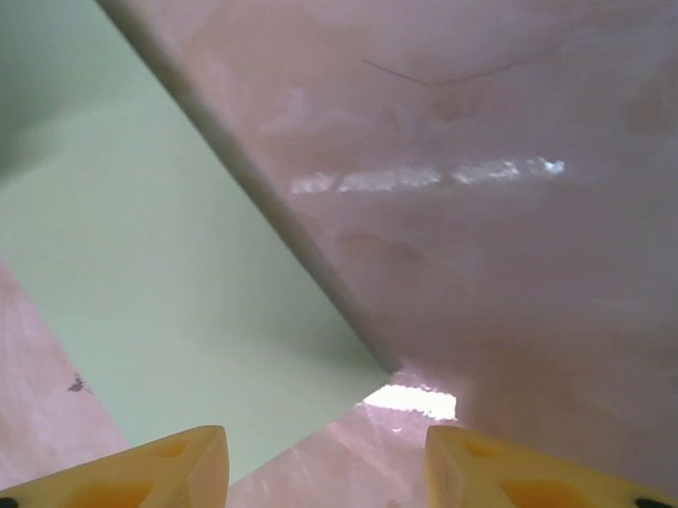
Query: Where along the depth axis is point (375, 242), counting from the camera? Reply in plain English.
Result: Point (375, 242) appears at a camera distance of 4.0 in.
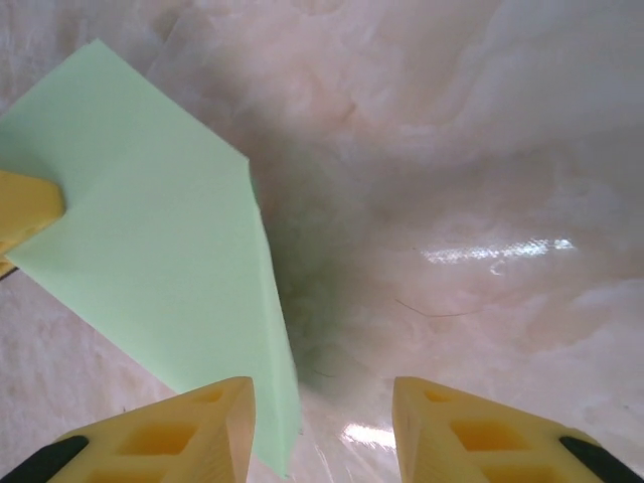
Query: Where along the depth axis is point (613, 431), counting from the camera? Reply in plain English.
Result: Point (613, 431) appears at a camera distance of 4.9 in.
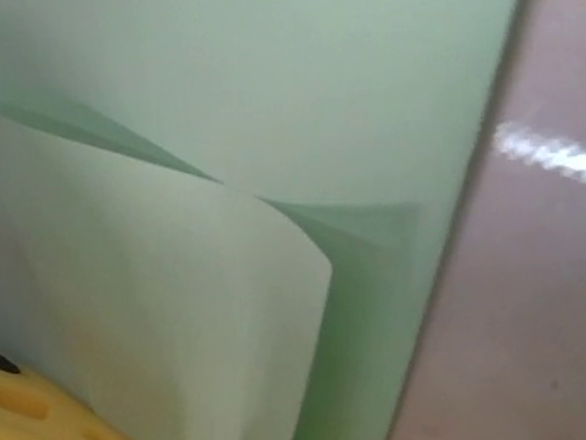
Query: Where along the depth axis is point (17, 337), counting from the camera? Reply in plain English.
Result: Point (17, 337) appears at a camera distance of 4.7 in.
